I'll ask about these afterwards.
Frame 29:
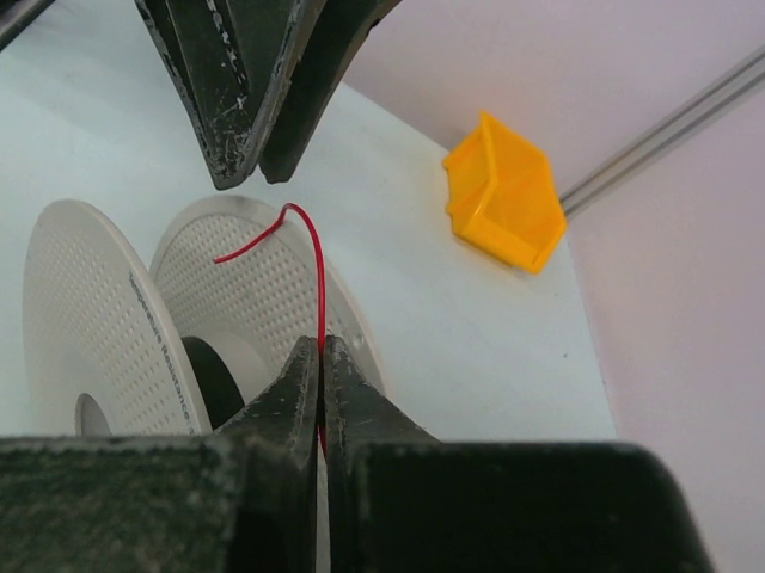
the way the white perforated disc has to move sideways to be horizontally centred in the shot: right.
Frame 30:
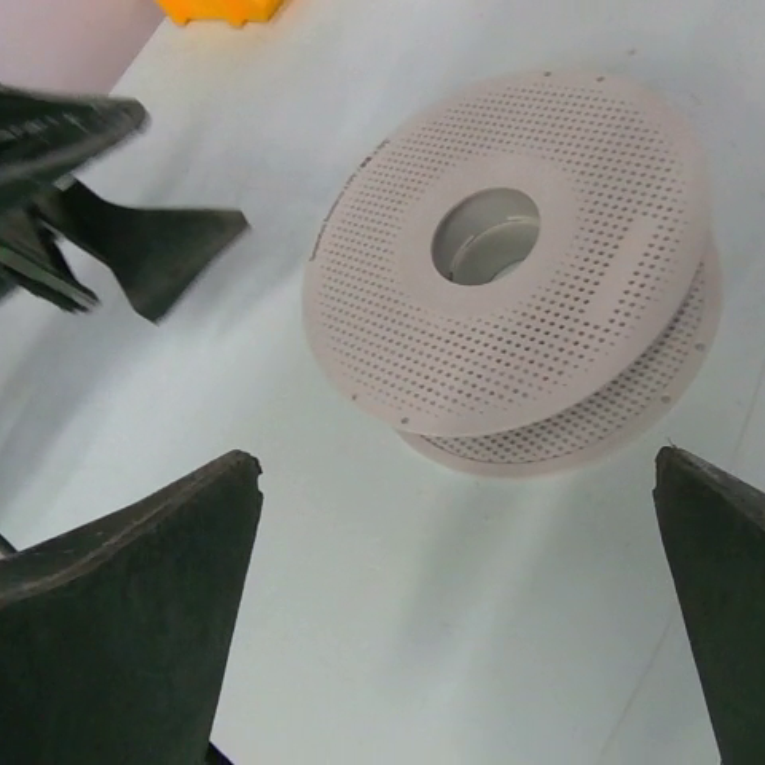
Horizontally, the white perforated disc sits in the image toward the right.
